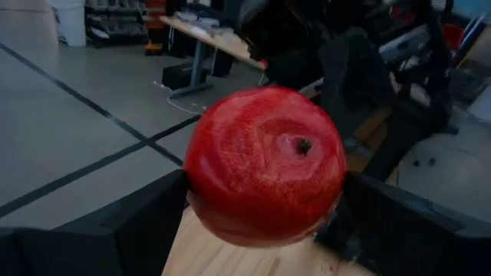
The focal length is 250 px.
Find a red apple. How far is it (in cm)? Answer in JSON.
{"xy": [265, 163], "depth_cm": 9.3}
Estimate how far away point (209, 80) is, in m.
3.558
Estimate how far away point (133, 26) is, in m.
3.950
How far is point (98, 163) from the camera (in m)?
1.780
